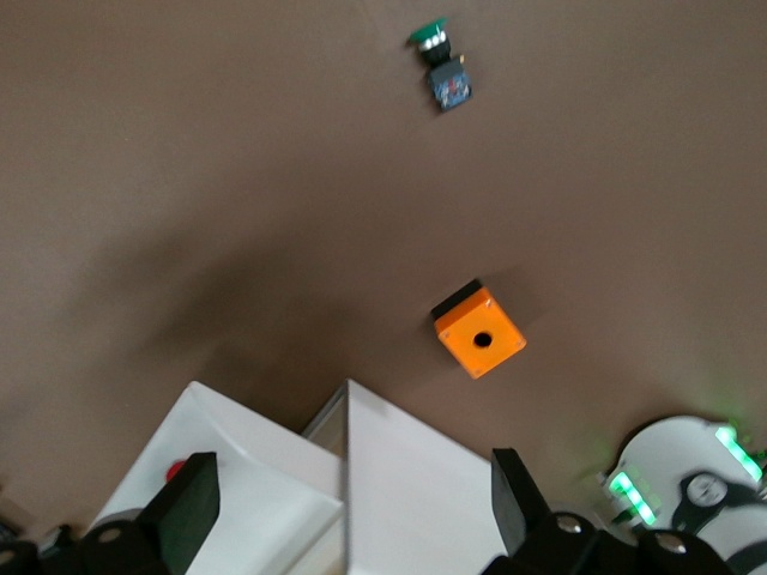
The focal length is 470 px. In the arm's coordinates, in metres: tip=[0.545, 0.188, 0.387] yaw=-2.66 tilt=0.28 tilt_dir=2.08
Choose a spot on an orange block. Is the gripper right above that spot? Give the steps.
Orange block: at (472, 326)
Where the gripper would land: (369, 209)
Error right in the picture ≈ 0.114 m
Error up in the picture ≈ -0.121 m
Picture right, in the arm's axes = (cos(yaw), sin(yaw)) = (cos(-2.66), sin(-2.66)) = (-0.886, -0.463)
Picture up, in the arm's axes = (-sin(yaw), cos(yaw)) = (0.463, -0.886)
Move = error right × picture right + error up × picture up = 0.114 × (-0.886, -0.463) + (-0.121) × (0.463, -0.886) = (-0.157, 0.054) m
Goal = tip + move = (0.545, 0.188) + (-0.157, 0.054) = (0.388, 0.242) m
Length of the move = √((-0.157)² + 0.054²) = 0.166 m
Lined up (within 0.02 m)? 0.166 ≥ 0.02, so no
